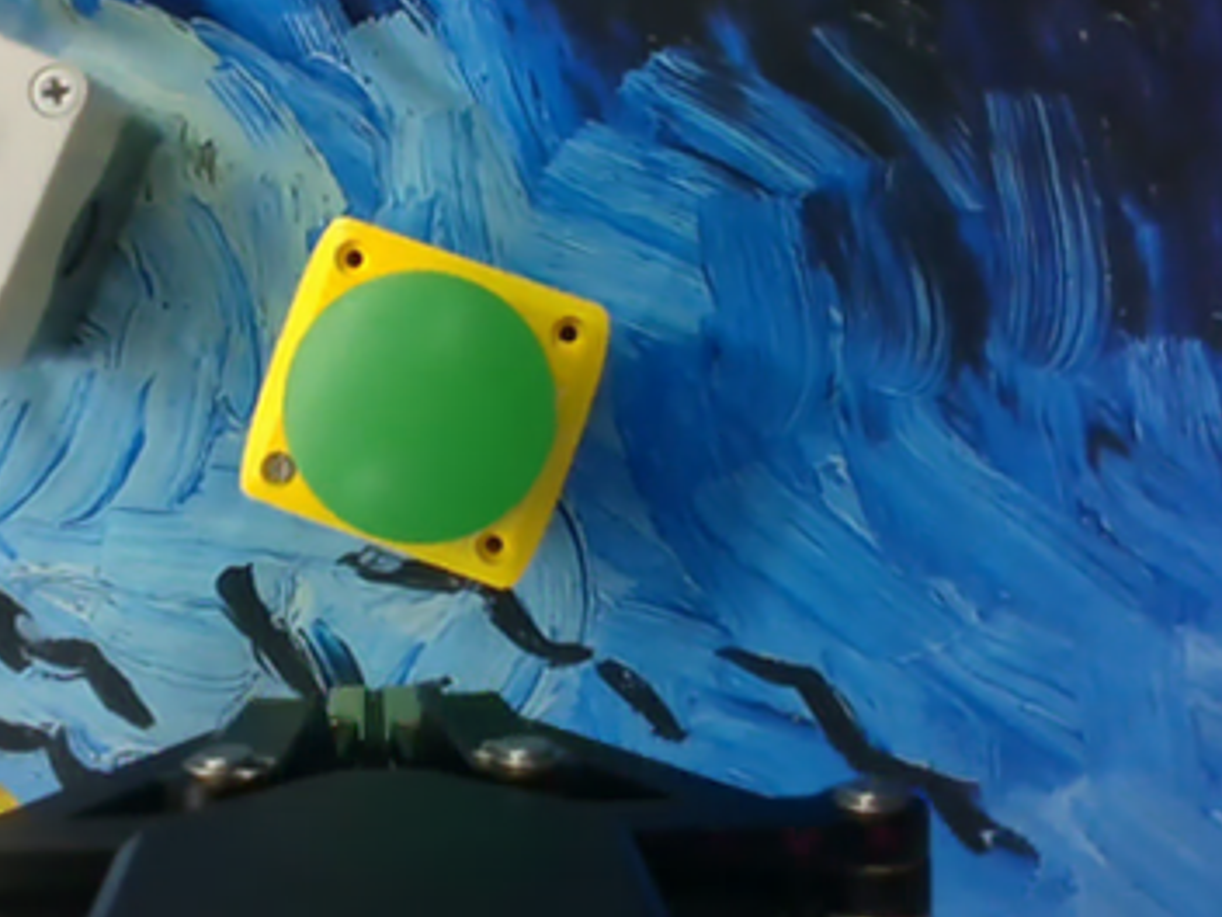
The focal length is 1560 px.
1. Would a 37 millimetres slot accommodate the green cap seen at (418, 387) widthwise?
No.
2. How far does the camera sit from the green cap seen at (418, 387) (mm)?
341
